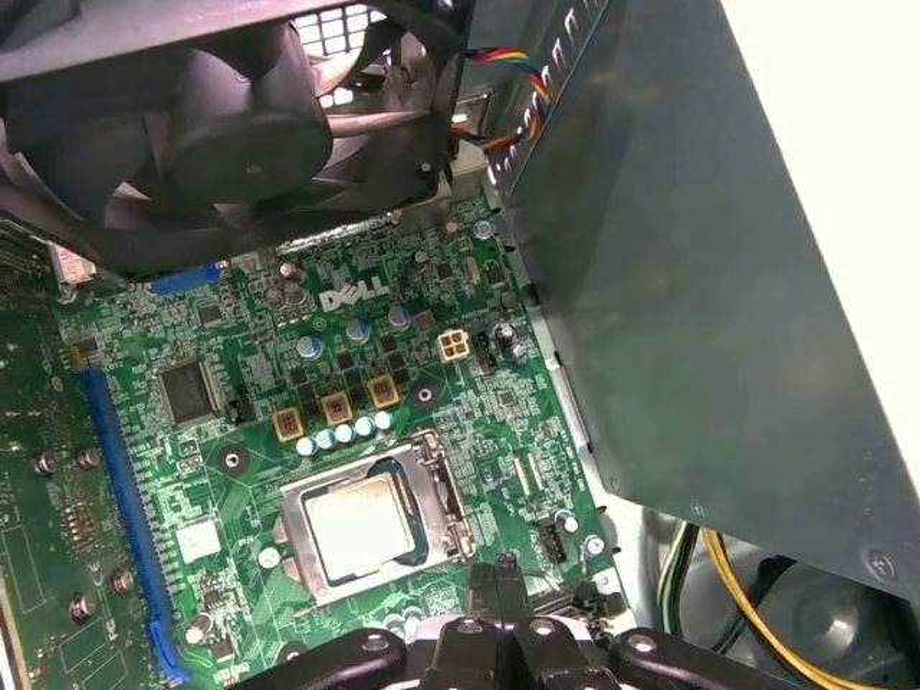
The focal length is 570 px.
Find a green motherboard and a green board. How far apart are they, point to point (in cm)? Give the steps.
Green motherboard: at (337, 430), depth ≈ 20.9 cm
Green board: at (227, 331), depth ≈ 21.6 cm
Gap across the image ≈ 5.7 cm
Depth gap = 21.6 − 20.9 = 0.7 cm
Straight-line distance = √(gap across the image² + depth gap²) = √(5.7² + 0.7²) = 5.7 cm
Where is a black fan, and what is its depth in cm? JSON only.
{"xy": [161, 161], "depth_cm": 11.6}
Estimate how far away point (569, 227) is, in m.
0.18
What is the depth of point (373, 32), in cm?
10.4
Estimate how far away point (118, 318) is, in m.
0.21
